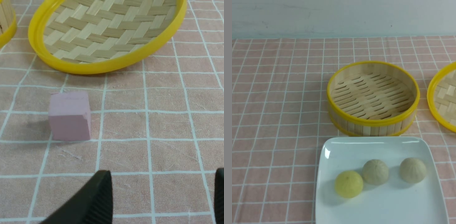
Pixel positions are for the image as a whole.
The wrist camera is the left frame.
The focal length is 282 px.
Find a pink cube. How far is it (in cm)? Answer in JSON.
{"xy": [70, 115], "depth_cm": 25.4}
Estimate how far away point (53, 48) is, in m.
0.388
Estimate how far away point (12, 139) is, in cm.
27.5
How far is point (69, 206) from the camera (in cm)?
8.6
